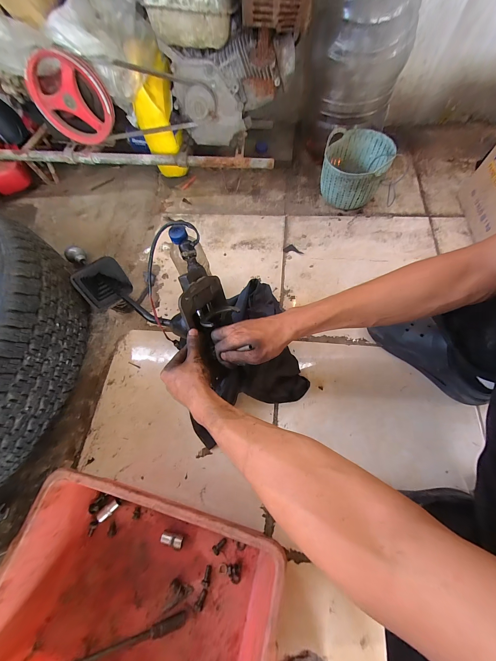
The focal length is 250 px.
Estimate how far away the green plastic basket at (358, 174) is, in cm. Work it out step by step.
Edges: (355, 127), (355, 210)
True span ≈ 23.5 cm
Span in the image = 210 − 127 = 83 px
Depth = focal length × true span / span in the image = 250 × 23.5 / 83 = 70.8 cm
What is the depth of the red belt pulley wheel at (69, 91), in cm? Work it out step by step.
Edges: (36, 50), (104, 141)
True span ≈ 29.1 cm
Span in the image = √((104 − 36)² + (141 − 50)²) = 114 px
Depth = focal length × true span / span in the image = 250 × 29.1 / 114 = 63.8 cm
